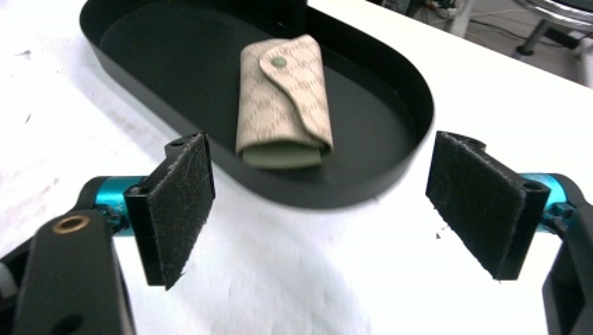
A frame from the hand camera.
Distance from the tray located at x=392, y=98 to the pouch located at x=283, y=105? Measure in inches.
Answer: ~3.9 in.
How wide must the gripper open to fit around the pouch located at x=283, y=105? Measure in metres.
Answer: ~0.059 m.
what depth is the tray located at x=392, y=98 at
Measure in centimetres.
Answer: ~24.0 cm.
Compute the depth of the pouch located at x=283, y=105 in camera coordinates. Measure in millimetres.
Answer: ~191 mm.
